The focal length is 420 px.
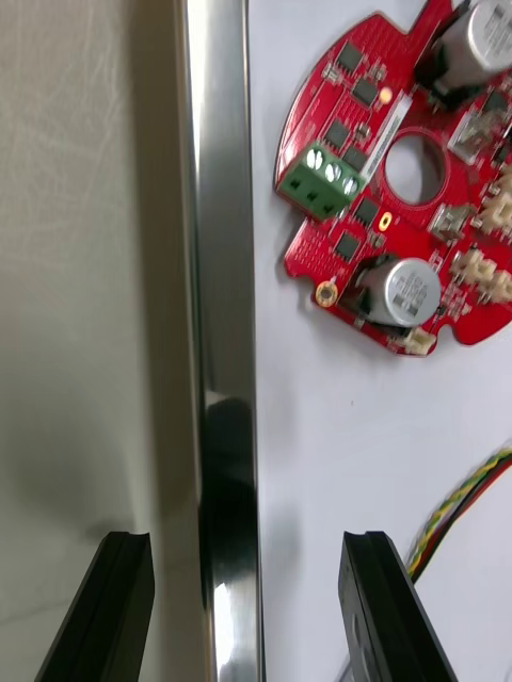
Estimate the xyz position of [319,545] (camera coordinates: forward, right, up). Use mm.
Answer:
(137, 24, -67)

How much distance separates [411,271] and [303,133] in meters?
0.046

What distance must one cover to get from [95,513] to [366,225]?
0.107 meters

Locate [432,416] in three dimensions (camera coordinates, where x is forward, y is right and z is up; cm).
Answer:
(14.4, 6.4, -2.6)

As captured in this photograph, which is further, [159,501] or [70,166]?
[159,501]

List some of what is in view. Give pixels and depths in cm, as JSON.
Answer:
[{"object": "circuit board", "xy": [411, 191], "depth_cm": 12.7}]

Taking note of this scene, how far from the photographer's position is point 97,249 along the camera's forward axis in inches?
3.79

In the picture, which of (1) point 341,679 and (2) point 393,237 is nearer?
(2) point 393,237

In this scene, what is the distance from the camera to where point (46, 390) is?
0.320ft

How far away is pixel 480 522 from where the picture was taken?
0.548ft

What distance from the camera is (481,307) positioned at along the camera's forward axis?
0.138m

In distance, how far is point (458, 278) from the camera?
13.2cm

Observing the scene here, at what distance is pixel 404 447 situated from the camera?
0.142 metres

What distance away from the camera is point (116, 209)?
96 mm

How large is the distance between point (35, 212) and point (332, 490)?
0.374 feet

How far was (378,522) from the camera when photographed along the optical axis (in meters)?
0.144

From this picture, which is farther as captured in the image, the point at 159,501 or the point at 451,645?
the point at 451,645

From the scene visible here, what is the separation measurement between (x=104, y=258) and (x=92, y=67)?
0.040 meters
